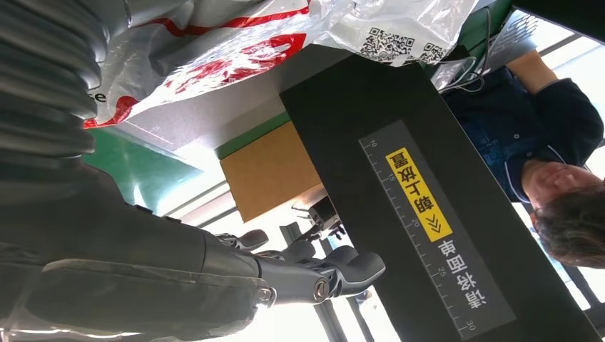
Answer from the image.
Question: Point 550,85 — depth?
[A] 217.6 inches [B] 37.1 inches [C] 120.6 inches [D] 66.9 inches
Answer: [B]

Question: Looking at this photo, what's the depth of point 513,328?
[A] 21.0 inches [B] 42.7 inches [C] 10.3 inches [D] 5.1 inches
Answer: [C]

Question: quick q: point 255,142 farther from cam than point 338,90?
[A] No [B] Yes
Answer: [B]

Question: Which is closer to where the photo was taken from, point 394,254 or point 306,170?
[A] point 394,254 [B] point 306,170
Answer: [A]

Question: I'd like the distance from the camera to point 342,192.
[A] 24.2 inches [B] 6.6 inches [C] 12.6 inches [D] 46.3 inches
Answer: [C]

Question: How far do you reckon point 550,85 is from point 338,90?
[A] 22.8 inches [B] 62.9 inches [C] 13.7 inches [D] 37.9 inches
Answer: [D]

